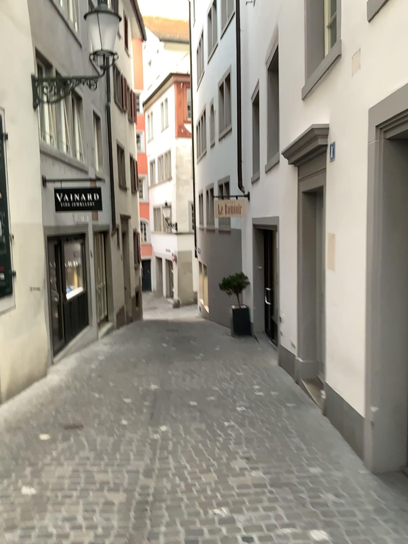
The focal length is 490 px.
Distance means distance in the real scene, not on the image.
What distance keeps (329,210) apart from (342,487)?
234cm

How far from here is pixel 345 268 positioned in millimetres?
4080

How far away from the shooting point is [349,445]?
391cm

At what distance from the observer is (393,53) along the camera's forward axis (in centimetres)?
286

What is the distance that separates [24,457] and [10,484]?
0.49m

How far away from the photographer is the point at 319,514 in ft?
9.38

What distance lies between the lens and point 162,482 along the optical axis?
3.37 metres

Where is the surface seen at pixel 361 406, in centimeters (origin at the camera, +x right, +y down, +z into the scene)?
(115, 98, 361)

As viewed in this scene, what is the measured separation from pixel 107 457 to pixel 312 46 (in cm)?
412

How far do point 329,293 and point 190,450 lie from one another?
6.13 ft

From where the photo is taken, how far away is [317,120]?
4637mm

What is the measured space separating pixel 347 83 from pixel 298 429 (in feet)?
9.49

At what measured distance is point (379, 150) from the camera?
3173mm

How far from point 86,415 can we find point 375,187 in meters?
3.45

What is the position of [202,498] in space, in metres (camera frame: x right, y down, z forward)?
(-0.01, 1.43, 3.12)

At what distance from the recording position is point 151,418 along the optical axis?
4.85 metres

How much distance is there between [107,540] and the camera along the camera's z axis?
2.65 m

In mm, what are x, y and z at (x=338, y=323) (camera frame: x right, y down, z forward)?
(1172, 449, 4325)
